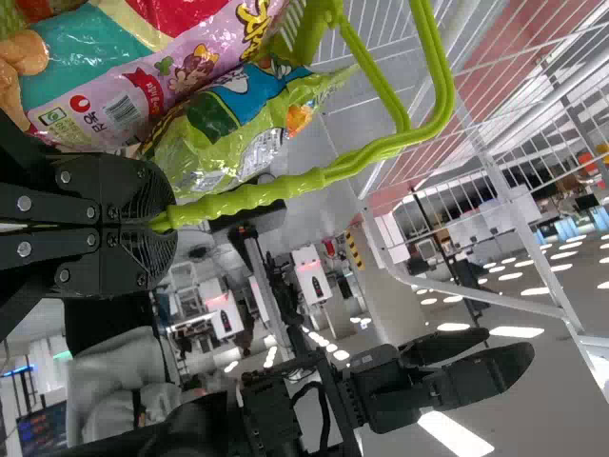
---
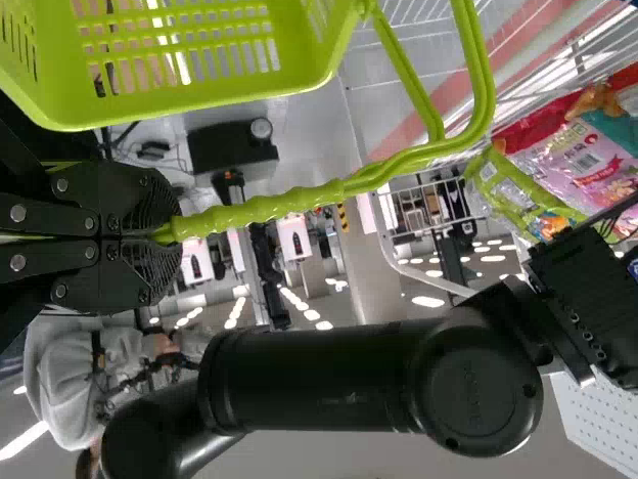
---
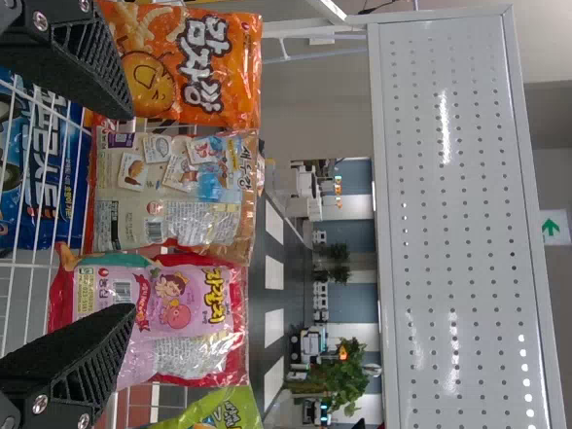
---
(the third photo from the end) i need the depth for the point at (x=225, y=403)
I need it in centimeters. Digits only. 35.5
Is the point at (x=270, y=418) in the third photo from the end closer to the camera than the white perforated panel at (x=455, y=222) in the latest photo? yes
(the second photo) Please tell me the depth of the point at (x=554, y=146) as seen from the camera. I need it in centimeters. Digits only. 41.6
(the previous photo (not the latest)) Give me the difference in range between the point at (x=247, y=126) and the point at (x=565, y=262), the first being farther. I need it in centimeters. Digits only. 236.5
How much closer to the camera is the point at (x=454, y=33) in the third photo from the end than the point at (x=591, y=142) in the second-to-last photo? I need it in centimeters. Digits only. 12.4
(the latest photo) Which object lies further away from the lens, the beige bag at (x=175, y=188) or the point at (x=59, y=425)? beige bag at (x=175, y=188)
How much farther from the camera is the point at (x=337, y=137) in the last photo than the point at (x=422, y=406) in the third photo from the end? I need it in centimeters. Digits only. 186.2
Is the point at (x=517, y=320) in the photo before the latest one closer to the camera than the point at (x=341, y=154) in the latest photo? yes
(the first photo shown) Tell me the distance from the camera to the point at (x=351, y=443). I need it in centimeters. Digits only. 32.9
